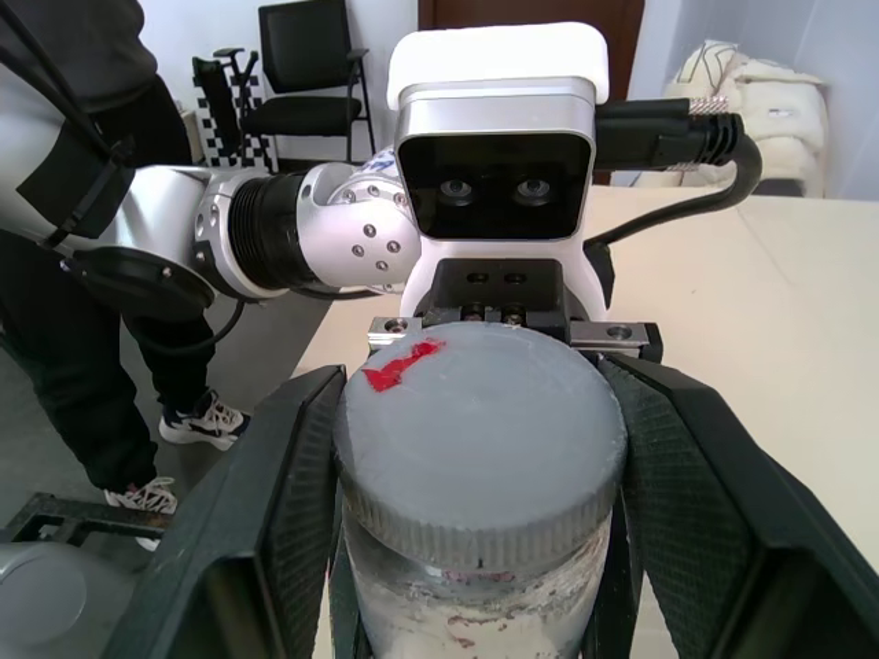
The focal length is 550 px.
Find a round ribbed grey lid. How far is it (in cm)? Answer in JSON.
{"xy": [481, 433], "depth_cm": 8.2}
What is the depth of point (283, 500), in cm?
6.6
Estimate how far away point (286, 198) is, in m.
0.251
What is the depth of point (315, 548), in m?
0.076
